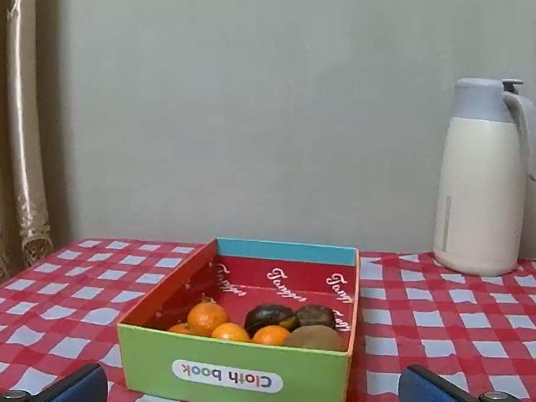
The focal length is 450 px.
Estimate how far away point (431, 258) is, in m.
0.617
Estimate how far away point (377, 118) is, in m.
0.649
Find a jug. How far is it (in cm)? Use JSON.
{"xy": [485, 170], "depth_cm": 51.1}
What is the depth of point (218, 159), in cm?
71.4
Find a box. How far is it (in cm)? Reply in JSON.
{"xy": [240, 274], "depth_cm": 52.4}
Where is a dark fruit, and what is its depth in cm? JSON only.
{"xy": [266, 315], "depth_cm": 37.6}
